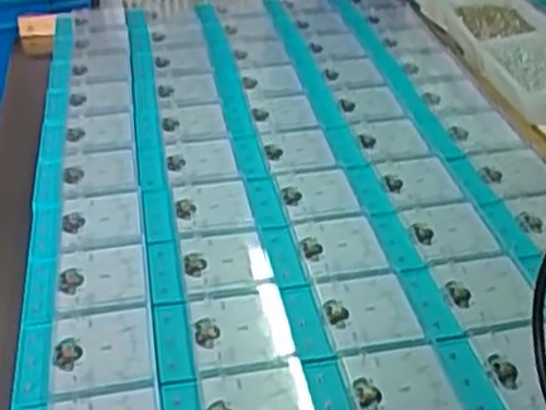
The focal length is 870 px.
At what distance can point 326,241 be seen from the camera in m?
0.864

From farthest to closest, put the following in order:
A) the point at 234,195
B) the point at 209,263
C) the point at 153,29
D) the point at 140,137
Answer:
the point at 153,29 > the point at 140,137 > the point at 234,195 > the point at 209,263

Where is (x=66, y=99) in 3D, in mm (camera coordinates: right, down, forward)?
(-271, -139, 1149)

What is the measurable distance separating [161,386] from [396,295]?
0.744 feet

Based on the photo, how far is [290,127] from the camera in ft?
3.504

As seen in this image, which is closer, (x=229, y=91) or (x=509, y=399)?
(x=509, y=399)

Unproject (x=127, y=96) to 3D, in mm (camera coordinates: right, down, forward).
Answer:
(-189, -140, 1133)

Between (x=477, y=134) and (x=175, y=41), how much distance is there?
480 mm

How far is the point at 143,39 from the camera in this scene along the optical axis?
1.313 metres

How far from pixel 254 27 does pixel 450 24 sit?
1.005 ft

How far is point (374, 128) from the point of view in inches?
41.61

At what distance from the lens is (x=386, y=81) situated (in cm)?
116.5

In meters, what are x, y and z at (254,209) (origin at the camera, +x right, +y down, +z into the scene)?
(-0.019, 0.005, 0.924)

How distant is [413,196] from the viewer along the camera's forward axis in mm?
929

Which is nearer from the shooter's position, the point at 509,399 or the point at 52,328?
the point at 509,399

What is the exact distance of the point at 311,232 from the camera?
2.888ft

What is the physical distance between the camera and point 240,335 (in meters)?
0.743

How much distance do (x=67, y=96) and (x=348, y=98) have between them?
0.370 m

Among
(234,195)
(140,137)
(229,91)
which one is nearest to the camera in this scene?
(234,195)

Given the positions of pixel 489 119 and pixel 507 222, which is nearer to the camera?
pixel 507 222

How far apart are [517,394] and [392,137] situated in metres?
0.427

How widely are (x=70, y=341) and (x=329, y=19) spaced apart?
29.99 inches

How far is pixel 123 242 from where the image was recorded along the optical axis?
0.868 m
